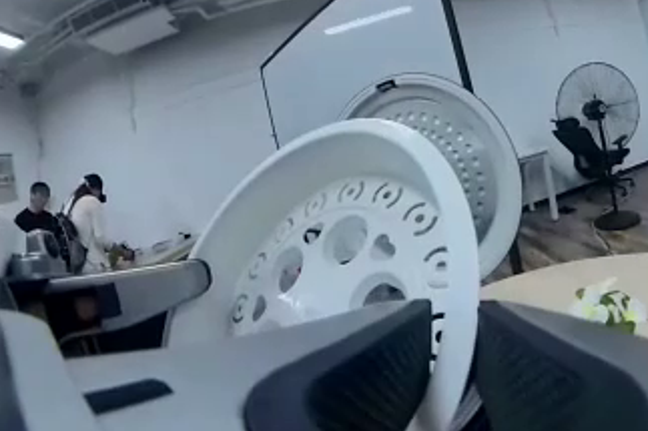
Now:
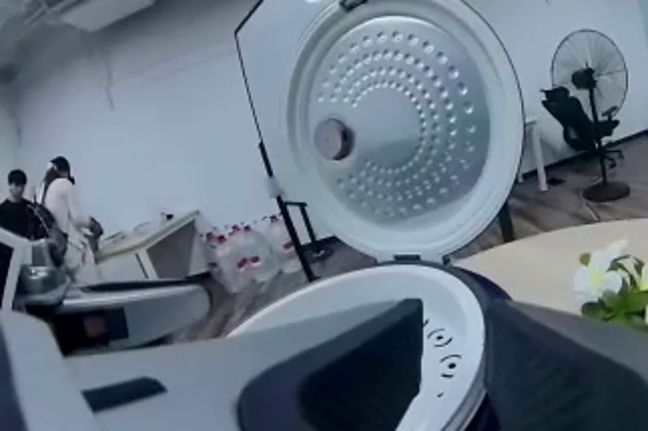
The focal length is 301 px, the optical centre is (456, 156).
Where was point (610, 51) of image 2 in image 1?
[620, 81]
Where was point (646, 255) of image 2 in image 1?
[634, 290]
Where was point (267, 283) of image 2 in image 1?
hidden
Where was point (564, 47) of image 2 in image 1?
[572, 79]
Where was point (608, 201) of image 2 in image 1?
[619, 230]
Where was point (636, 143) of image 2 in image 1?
[647, 170]
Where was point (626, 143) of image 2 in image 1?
[637, 171]
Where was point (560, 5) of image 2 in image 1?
[569, 36]
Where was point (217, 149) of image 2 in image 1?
[236, 174]
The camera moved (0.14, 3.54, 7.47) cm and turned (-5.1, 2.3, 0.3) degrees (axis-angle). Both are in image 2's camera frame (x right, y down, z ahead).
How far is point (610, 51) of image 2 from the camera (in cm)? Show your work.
In image 1: (620, 81)
Lens distortion: too large to triangulate
Estimated depth ≈ 223.1 cm
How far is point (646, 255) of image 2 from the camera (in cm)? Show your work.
In image 1: (634, 290)
Lens distortion: too large to triangulate
Estimated depth ≈ 51.1 cm
